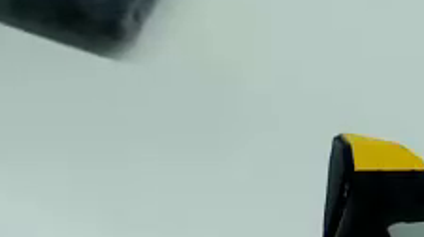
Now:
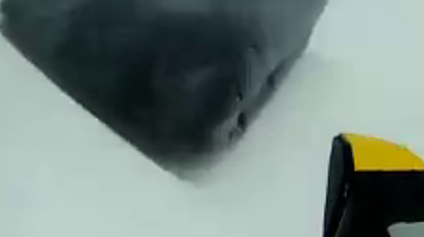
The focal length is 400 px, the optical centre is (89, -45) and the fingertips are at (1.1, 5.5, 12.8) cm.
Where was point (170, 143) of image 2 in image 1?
[95, 42]
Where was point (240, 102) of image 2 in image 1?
[132, 3]
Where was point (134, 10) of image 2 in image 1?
out of view
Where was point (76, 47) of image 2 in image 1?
out of view
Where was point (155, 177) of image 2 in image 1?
[93, 60]
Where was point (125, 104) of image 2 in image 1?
[62, 22]
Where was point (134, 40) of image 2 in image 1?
out of view
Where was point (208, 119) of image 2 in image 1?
[116, 16]
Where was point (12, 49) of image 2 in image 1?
out of view
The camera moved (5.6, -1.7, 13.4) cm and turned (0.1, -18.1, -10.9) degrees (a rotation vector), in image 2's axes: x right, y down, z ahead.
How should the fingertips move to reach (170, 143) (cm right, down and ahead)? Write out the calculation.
Match in image 1: (95, 42)
Lens distortion: too large to triangulate
Depth by eye ≈ 20.4 cm
Right of the camera ≈ 4.6 cm
Down from the camera ≈ 10.6 cm
From the fingertips = (right, down, depth) − fingertips = (4.6, 10.6, 20.4) − (1.1, 5.5, 12.8) = (3.5, 5.1, 7.6) cm
Would closing now pinch that exact spot? no
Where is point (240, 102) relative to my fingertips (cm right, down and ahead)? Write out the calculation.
Match in image 1: (132, 3)
Lens distortion: too large to triangulate
Depth by eye ≈ 17.7 cm
Right of the camera ≈ 7.4 cm
Down from the camera ≈ 7.2 cm
From the fingertips = (right, down, depth) − fingertips = (7.4, 7.2, 17.7) − (1.1, 5.5, 12.8) = (6.3, 1.7, 4.9) cm
Would closing now pinch that exact spot? no
